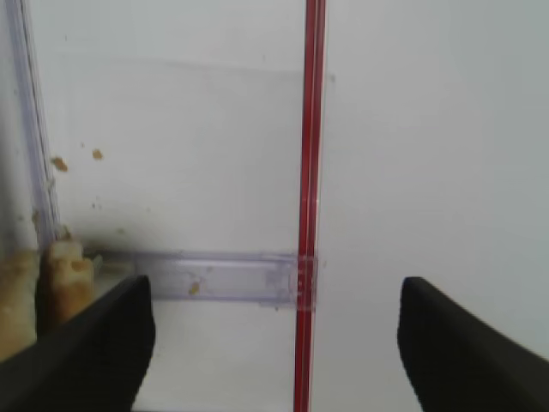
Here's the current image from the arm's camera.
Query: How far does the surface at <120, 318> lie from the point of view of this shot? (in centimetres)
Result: 9.7
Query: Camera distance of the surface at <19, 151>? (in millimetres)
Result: 252
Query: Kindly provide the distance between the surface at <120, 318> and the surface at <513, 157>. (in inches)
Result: 9.0
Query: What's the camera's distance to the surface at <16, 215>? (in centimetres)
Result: 26.5
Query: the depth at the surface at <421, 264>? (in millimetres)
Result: 264
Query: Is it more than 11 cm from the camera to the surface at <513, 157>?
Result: Yes.
